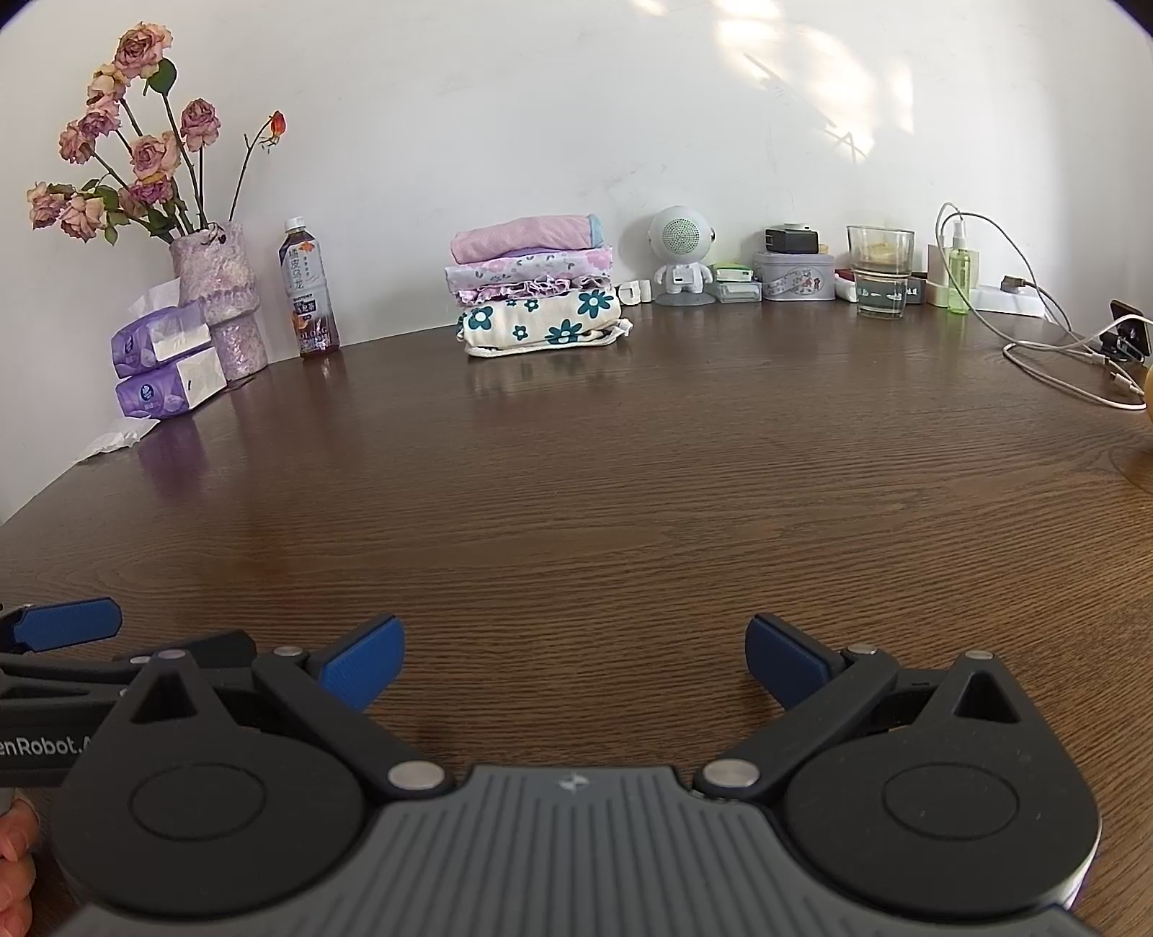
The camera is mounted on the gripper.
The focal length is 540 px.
Depth estimate for the small garment near x=554, y=320, please.
Options: 512 millimetres | 863 millimetres
512 millimetres
Roughly how long would you say the small garment near x=554, y=320 is?
Options: 596 millimetres | 84 millimetres | 310 millimetres | 161 millimetres
161 millimetres
depth of the bottle near x=302, y=268
Options: 163 millimetres | 1293 millimetres | 648 millimetres | 325 millimetres
648 millimetres
